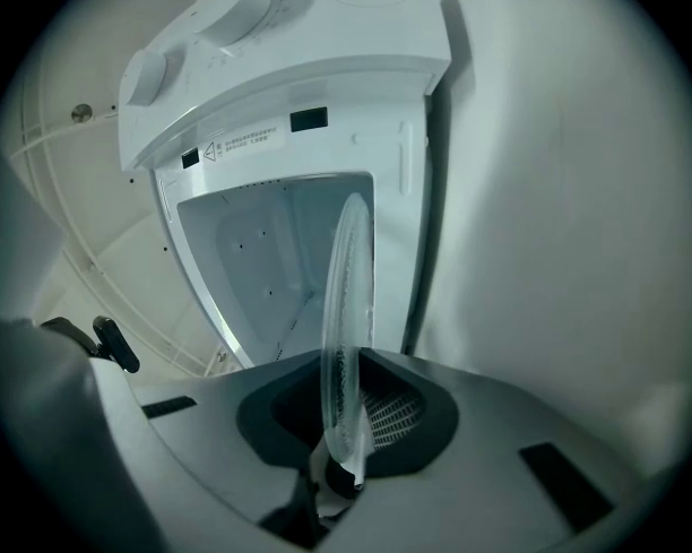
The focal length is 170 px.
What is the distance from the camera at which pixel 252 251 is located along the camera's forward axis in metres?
0.26

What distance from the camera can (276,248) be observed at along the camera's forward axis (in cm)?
33.0

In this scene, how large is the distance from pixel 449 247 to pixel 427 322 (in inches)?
2.92

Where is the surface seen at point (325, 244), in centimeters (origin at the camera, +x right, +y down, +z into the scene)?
(-4.8, -7.3, 38.6)

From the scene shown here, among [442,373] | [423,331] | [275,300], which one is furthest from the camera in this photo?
[275,300]

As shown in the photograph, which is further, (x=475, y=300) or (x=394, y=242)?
(x=394, y=242)

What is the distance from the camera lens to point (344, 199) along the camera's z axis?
0.32 m

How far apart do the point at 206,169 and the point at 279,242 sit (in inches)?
9.76

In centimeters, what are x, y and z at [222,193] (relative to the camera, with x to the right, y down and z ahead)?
(-14.5, -9.5, 16.2)

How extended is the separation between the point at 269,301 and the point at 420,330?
0.854 ft

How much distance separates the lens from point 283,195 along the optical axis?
12.24 inches

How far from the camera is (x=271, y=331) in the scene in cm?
29.1

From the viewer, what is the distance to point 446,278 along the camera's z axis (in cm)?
10.9

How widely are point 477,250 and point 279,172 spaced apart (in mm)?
118

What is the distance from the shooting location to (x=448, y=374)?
6.7cm

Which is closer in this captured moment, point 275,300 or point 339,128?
point 339,128

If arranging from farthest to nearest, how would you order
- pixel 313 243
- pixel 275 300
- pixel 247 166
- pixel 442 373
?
pixel 313 243
pixel 275 300
pixel 247 166
pixel 442 373

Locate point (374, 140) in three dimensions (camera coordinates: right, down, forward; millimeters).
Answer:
(15, -71, 74)

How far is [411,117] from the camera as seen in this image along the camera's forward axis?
2.53 inches

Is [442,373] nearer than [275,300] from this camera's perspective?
Yes

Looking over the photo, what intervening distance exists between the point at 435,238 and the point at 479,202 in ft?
0.18

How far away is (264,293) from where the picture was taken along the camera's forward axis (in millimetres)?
289

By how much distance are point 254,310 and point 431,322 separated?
247 mm
